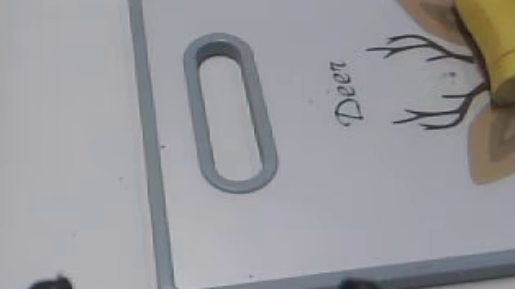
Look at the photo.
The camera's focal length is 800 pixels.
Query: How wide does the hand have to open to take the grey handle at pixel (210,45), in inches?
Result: approx. 1.5 in
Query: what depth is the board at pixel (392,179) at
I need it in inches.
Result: approx. 15.3 in
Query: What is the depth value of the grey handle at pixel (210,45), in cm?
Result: approx. 45.1 cm
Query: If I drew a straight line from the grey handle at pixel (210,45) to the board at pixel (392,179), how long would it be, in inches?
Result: approx. 5.0 in
